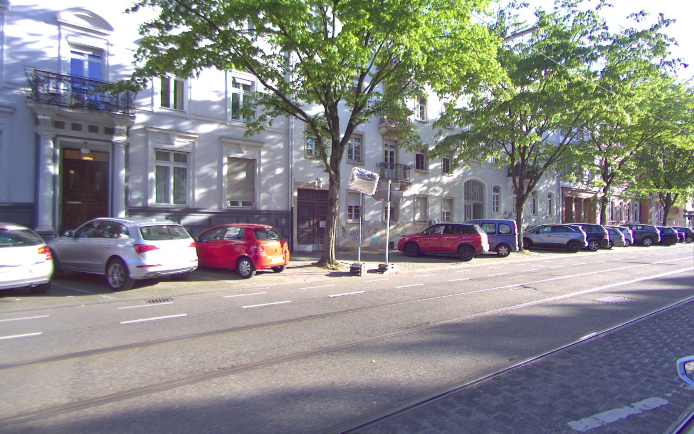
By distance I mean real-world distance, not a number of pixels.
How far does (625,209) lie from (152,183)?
161 ft

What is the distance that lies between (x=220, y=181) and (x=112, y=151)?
13.0 ft

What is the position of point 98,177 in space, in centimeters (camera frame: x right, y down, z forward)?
(-1193, -194, 1692)

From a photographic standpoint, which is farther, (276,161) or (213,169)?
(276,161)

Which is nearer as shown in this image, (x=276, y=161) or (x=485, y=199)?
(x=276, y=161)

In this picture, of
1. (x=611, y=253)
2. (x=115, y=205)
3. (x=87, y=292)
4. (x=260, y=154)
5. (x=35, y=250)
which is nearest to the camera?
(x=35, y=250)

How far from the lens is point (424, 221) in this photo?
22.4 m

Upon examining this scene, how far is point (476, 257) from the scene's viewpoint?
637 inches

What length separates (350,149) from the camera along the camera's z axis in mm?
20774

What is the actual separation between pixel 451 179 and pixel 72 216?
2055 centimetres

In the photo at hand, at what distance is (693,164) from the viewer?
33692 mm

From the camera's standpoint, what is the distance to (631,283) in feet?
30.2

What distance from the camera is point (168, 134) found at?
1412cm

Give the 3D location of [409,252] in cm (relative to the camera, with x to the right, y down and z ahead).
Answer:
(282, 150, 1674)

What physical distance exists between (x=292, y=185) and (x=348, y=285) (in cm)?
895

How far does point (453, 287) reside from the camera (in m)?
8.70

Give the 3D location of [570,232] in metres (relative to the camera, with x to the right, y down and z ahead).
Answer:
(13.11, 0.73, 21.14)

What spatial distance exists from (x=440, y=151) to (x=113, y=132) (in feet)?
51.2

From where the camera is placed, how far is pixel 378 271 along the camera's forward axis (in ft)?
38.6

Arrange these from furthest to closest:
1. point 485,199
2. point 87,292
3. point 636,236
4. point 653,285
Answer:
1. point 636,236
2. point 485,199
3. point 653,285
4. point 87,292

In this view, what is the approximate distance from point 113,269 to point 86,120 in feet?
23.1

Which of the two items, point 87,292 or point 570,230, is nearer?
point 87,292

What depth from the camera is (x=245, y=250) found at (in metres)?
10.2
